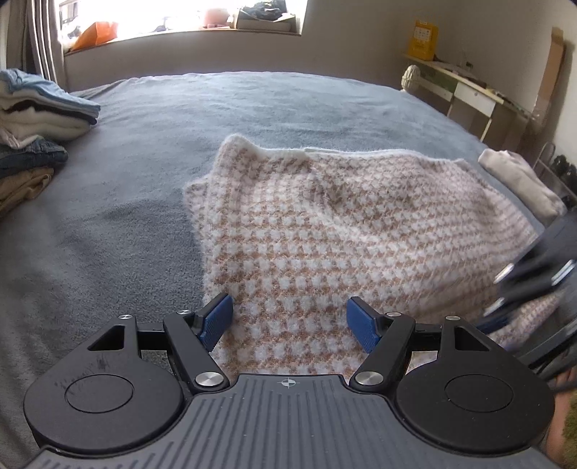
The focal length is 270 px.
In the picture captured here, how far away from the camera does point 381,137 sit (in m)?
0.49

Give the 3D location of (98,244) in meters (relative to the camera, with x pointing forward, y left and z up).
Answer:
(0.210, 0.180, -0.007)

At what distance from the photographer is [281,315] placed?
0.529ft

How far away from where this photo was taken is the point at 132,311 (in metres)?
0.17

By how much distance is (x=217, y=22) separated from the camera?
1.36 metres

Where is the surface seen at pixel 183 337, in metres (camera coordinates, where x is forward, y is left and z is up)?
(0.080, 0.035, -0.033)

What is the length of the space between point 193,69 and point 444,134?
4.336ft

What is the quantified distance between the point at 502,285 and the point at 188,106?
57.3 centimetres

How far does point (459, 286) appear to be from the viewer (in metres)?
0.19

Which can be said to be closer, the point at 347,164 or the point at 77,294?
the point at 77,294

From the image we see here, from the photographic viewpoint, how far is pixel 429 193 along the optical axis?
260 millimetres

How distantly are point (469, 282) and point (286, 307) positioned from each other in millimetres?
162

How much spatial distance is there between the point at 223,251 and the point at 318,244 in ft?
0.23

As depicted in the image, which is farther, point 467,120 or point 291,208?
point 467,120

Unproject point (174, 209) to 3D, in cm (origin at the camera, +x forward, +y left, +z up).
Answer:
(25.6, 11.6, 2.8)

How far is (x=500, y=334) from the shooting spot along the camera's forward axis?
0.493 feet

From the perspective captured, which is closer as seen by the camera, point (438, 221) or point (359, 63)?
point (438, 221)

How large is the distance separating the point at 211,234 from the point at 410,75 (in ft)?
4.06

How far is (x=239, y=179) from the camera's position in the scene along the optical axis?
24.5 cm

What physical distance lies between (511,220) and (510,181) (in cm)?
26.9

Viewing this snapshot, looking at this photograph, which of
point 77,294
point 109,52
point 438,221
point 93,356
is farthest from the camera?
point 109,52

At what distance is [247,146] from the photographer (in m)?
0.27

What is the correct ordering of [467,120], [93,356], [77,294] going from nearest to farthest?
[93,356] < [77,294] < [467,120]
